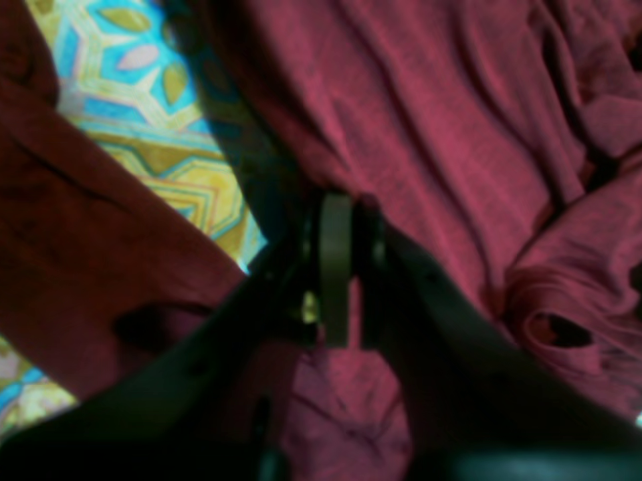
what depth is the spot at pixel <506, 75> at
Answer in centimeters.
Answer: 18 cm
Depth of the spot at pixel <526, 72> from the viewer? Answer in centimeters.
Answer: 18 cm
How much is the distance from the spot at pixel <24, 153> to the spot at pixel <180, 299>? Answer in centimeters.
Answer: 7 cm
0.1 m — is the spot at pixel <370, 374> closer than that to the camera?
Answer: nope
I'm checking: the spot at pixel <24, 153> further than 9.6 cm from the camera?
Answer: yep
